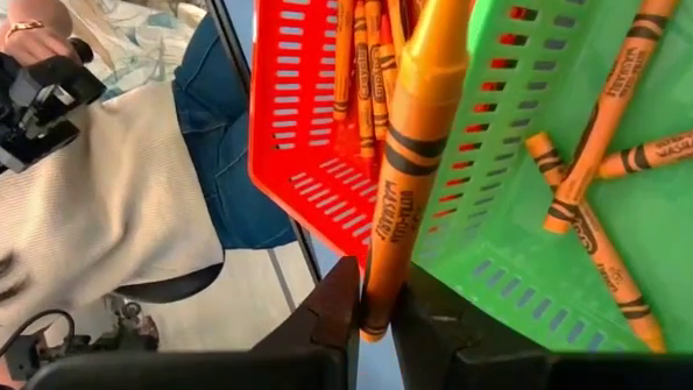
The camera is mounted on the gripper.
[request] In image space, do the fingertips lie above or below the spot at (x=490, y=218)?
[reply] Below
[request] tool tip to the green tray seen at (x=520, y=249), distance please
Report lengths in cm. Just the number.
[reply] 8.9
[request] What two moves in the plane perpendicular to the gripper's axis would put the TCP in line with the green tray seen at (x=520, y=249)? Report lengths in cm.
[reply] right 6.7, down 2.0
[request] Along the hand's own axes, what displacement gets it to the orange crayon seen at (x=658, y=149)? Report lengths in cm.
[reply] right 8.6, up 3.2, forward 1.9
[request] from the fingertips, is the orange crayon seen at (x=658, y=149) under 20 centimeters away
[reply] Yes
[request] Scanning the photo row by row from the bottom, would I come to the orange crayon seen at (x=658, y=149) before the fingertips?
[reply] No
